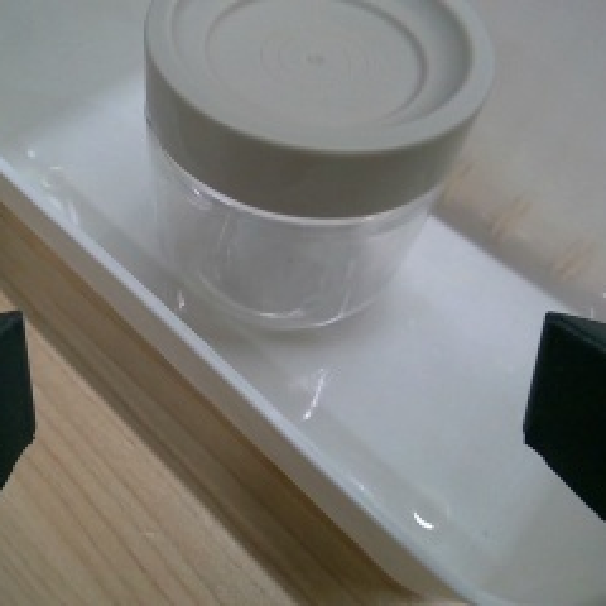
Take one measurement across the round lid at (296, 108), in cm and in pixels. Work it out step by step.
Physical size ~ 7.1 cm
Edge pixels: (147, 108), (478, 108)
Size in the image = 478 - 147 = 331 px
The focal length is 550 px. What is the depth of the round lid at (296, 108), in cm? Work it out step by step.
Distance = focal length * physical size / size in the image = 550 * 7.1 / 331 = 11.8 cm
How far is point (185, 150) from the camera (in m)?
0.12
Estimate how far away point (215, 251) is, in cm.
15.2
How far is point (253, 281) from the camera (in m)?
0.16
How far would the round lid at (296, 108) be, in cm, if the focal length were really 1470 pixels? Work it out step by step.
Distance = focal length * physical size / size in the image = 1470 * 7.1 / 331 = 31.5 cm
